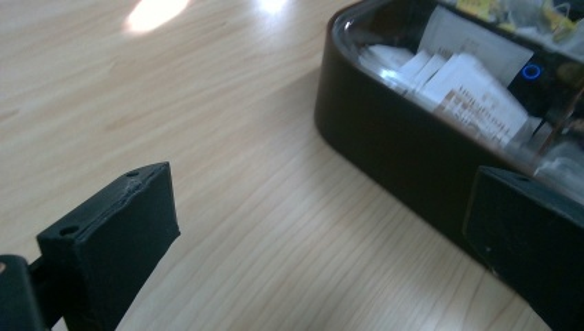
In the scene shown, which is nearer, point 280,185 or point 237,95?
point 280,185

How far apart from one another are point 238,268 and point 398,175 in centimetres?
9.7

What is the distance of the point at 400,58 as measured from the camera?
219 millimetres

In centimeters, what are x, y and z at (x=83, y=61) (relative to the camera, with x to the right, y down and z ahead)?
(-16.6, -8.3, 23.5)

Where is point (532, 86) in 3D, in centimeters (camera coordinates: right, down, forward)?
(15.3, -5.1, 18.9)

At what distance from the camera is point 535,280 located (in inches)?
2.74

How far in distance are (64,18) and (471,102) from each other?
0.34m

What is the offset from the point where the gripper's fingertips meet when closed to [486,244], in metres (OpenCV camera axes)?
(0.044, 0.014, -0.032)

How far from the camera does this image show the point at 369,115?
15.6 cm

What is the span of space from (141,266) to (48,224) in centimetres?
11.9

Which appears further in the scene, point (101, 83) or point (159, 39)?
point (159, 39)

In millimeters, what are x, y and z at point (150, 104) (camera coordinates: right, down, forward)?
(-100, -44, 211)

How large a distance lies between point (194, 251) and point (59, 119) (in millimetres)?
137

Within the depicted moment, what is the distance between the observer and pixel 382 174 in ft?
0.57

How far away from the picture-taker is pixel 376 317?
136 millimetres

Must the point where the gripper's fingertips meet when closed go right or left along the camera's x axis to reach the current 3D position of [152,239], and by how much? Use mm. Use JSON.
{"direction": "left", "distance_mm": 46}

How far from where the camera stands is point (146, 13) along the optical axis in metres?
0.28

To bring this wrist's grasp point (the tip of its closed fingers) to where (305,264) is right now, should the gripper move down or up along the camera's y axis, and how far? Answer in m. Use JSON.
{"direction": "down", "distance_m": 0.042}

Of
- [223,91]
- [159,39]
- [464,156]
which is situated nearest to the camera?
[464,156]

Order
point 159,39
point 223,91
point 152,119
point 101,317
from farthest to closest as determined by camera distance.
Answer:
point 159,39, point 223,91, point 152,119, point 101,317

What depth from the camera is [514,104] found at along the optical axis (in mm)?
187

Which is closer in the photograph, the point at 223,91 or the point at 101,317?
the point at 101,317

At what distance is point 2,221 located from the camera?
153 mm

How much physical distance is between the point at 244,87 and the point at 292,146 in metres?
0.07

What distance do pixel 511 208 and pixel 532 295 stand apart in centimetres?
2.0

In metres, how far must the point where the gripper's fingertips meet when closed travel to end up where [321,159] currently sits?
0.08

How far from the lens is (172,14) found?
0.936 ft
